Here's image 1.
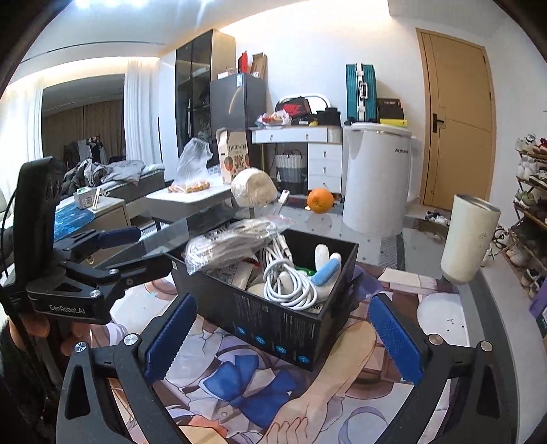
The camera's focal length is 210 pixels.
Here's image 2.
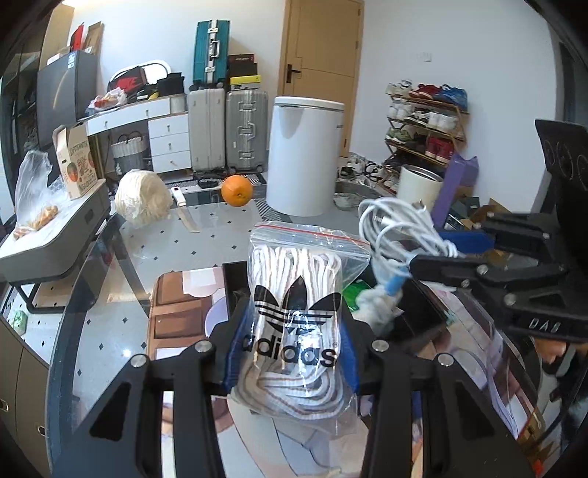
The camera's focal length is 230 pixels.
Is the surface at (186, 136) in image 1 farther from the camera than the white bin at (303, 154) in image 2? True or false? True
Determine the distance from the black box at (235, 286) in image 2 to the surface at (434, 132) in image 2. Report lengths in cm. Approximately 164.5 centimeters
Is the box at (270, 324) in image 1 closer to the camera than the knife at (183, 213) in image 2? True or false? True
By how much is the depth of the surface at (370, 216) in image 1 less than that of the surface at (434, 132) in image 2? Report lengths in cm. 80.7 centimeters
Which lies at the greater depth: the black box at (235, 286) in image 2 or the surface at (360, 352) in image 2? The black box at (235, 286) in image 2
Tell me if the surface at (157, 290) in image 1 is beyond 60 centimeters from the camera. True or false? False
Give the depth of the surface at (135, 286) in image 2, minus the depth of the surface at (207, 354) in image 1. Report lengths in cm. 8.3 centimeters
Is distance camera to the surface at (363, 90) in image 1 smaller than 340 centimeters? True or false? True
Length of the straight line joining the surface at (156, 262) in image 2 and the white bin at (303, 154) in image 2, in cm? Approximately 29.9 centimeters
